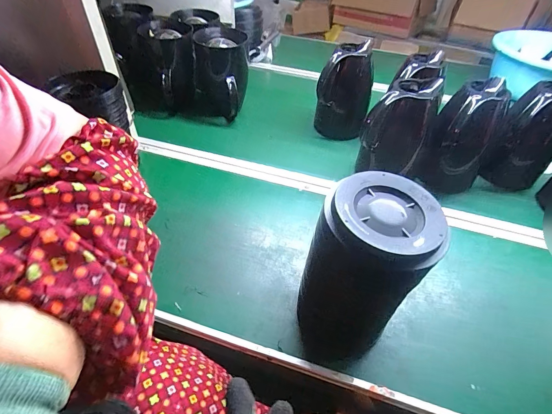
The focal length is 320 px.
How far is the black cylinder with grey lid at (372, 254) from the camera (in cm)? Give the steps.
Endpoints: (427, 190), (305, 345)
Physical span ~ 24.5 cm
Apparent span = sqrt((427 - 305)**2 + (345 - 190)**2) = 197 px
Distance = focal length * physical span / apparent span = 320 * 24.5 / 197 = 39.8 cm
